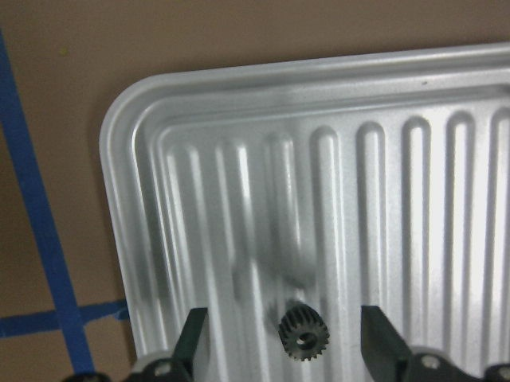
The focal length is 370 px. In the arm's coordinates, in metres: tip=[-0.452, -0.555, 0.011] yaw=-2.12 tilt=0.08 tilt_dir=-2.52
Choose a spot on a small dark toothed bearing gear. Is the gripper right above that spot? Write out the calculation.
Small dark toothed bearing gear: at (304, 333)
Where the gripper would land: (279, 307)
Offset right in the picture ≈ 0.010 m
Offset up in the picture ≈ -0.009 m
Picture right, in the arm's axes = (cos(yaw), sin(yaw)) = (cos(-2.12), sin(-2.12)) = (-0.522, -0.853)
Picture up, in the arm's axes = (-sin(yaw), cos(yaw)) = (0.853, -0.522)
Move = offset right × picture right + offset up × picture up = 0.010 × (-0.522, -0.853) + (-0.009) × (0.853, -0.522) = (-0.013, -0.004) m
New position = tip + move = (-0.452, -0.555) + (-0.013, -0.004) = (-0.465, -0.559) m
Length of the move = √((-0.013)² + (-0.004)²) = 0.014 m
Lined up (within 0.02 m)? 0.014 < 0.02, so yes
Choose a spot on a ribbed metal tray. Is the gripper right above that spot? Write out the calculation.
Ribbed metal tray: at (335, 185)
Where the gripper would land: (279, 307)
Offset right in the picture ≈ 0.026 m
Offset up in the picture ≈ 0.059 m
Picture right, in the arm's axes = (cos(yaw), sin(yaw)) = (cos(-2.12), sin(-2.12)) = (-0.522, -0.853)
Picture up, in the arm's axes = (-sin(yaw), cos(yaw)) = (0.853, -0.522)
Move = offset right × picture right + offset up × picture up = 0.026 × (-0.522, -0.853) + 0.059 × (0.853, -0.522) = (0.037, -0.053) m
New position = tip + move = (-0.452, -0.555) + (0.037, -0.053) = (-0.415, -0.608) m
Length of the move = √(0.037² + (-0.053)²) = 0.065 m
Lined up (within 0.02 m)? 0.065 ≥ 0.02, so no
